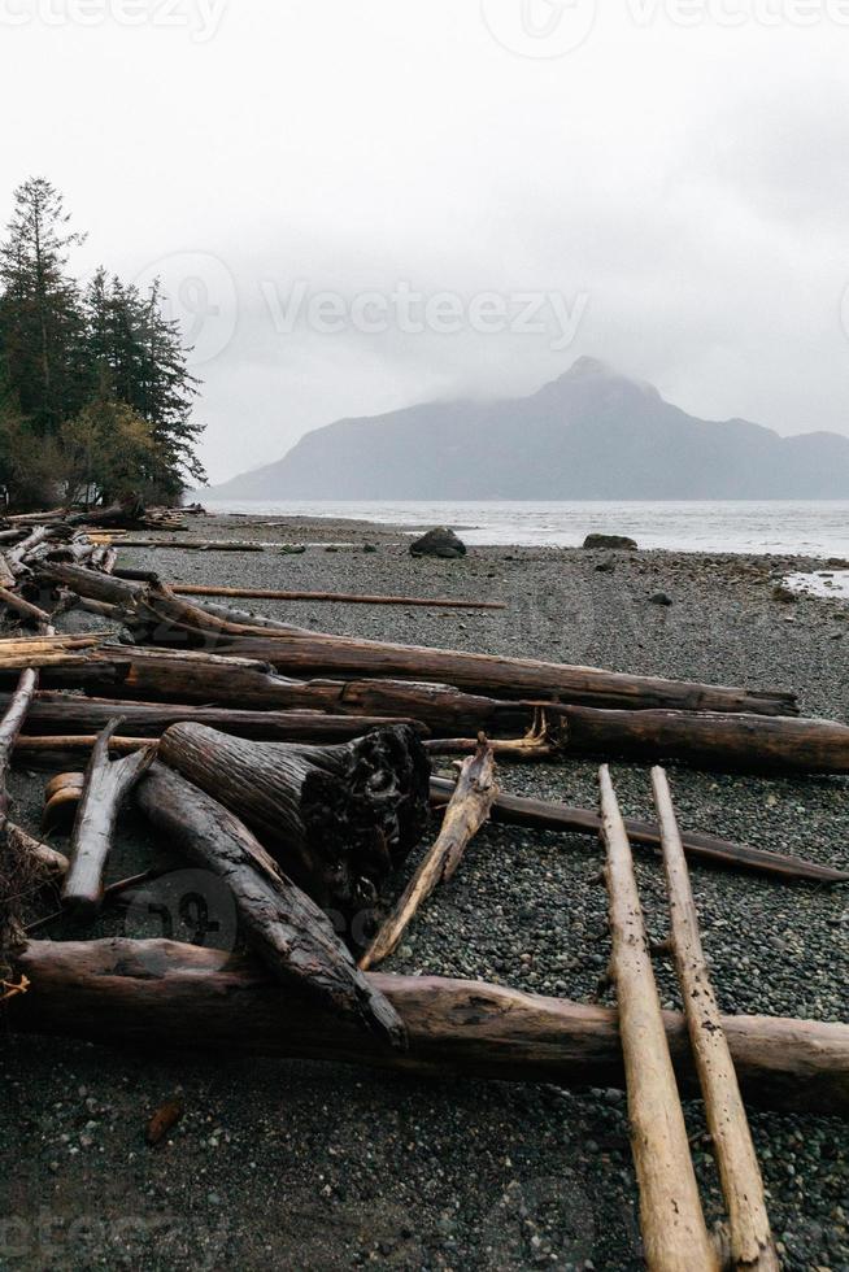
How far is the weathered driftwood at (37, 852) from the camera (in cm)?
340.6
